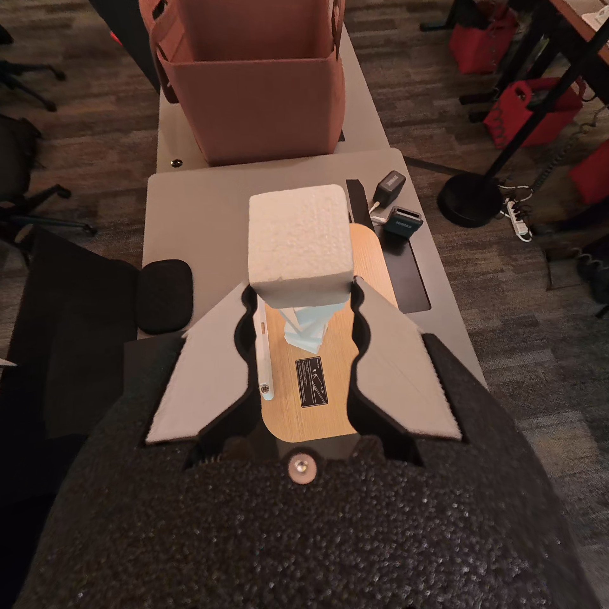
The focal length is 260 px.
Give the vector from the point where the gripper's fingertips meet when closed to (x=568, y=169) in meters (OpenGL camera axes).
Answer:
(1.844, 0.932, -1.633)

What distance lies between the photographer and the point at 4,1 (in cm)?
256.2

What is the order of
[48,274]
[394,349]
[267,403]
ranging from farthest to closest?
[48,274] > [267,403] > [394,349]

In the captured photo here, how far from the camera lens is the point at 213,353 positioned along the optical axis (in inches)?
3.31

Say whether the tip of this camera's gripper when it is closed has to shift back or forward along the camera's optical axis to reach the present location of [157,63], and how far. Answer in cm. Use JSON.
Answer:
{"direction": "forward", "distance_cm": 44.2}

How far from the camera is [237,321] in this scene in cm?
9.9

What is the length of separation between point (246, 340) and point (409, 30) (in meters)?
3.550

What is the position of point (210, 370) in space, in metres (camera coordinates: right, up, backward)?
(-0.029, -0.020, -0.078)

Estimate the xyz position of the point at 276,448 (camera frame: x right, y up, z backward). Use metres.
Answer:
(-0.057, -0.286, -0.510)

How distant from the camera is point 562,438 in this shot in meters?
1.219

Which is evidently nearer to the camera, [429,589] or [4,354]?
[429,589]

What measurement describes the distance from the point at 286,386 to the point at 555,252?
77.53 inches

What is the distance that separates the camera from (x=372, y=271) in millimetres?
436

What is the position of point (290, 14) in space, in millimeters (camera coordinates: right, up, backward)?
(-39, 814, -716)

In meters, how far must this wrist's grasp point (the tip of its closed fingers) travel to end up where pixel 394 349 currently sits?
0.079

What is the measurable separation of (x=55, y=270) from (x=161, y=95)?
828 millimetres

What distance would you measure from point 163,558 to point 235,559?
0.011 meters

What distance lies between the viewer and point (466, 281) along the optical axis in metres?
1.497

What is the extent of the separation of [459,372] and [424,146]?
2.297 meters

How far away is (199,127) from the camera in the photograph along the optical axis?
68.3 centimetres

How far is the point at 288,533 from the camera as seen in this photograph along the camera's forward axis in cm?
4.3

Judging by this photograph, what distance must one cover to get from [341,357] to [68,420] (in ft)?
1.573

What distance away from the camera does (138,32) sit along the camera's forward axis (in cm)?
91.6

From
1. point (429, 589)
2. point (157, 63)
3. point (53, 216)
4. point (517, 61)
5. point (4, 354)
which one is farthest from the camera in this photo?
point (517, 61)

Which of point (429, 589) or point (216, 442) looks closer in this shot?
point (429, 589)

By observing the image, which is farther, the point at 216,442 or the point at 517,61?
the point at 517,61

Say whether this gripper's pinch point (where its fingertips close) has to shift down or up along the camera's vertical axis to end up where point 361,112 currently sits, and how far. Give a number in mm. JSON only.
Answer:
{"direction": "up", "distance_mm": 665}
